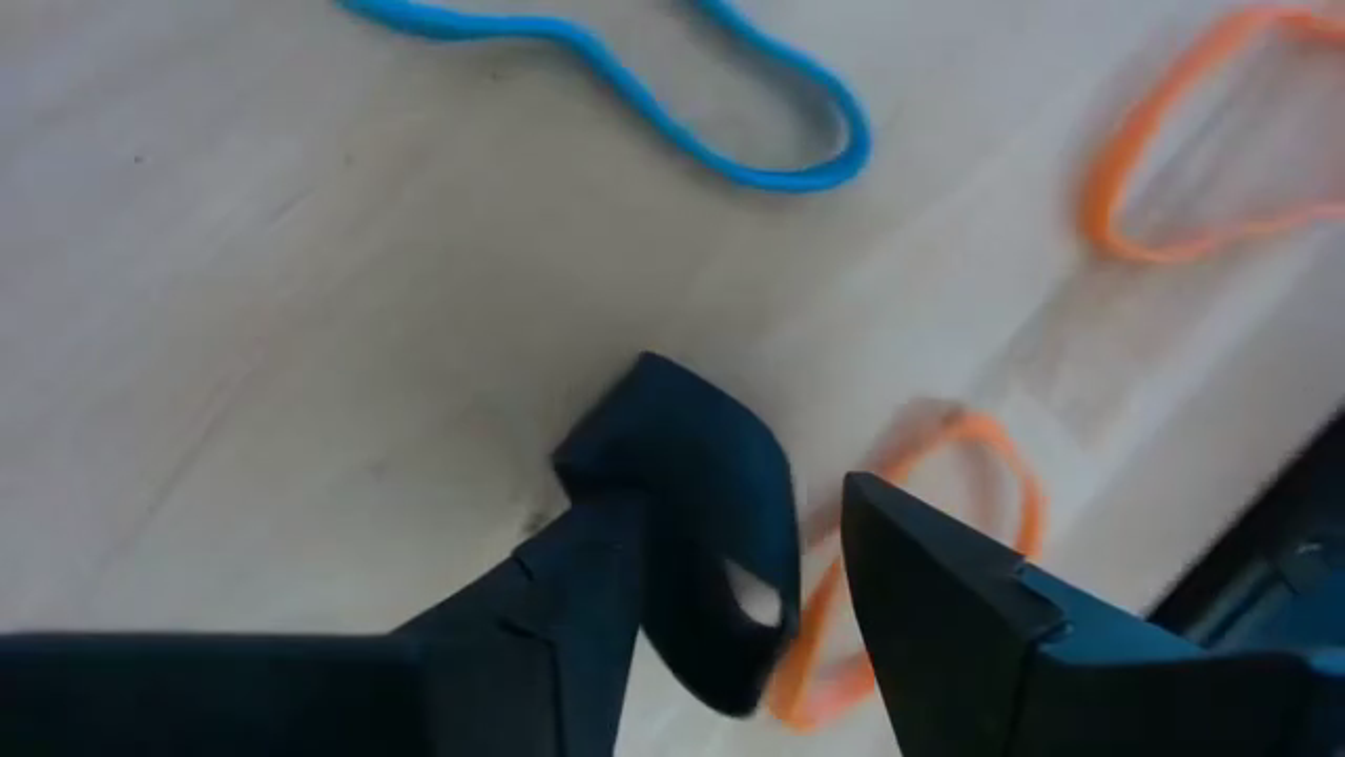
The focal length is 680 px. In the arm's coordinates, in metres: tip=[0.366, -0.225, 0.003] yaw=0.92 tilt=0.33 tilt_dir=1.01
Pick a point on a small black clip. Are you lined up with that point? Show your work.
Small black clip: at (698, 516)
Going straight down, the gripper lands at: (741, 503)
Error right in the image ≈ -0.008 m
Error up in the image ≈ 0.001 m
Image right, in the arm's axes = (cos(yaw), sin(yaw)) = (cos(0.92), sin(0.92)) = (0.606, 0.796)
Image up, in the arm's axes = (-sin(yaw), cos(yaw)) = (-0.796, 0.606)
Move = error right * image right + error up * image up = -0.008 * (0.606, 0.796) + 0.001 * (-0.796, 0.606) = (-0.006, -0.006) m
New position = tip + move = (0.366, -0.225) + (-0.006, -0.006) = (0.360, -0.231) m
Distance to move = sqrt((-0.006)^2 + (-0.006)^2) = 0.008 m
Lined up (within 0.02 m)? 0.008 < 0.02, so yes
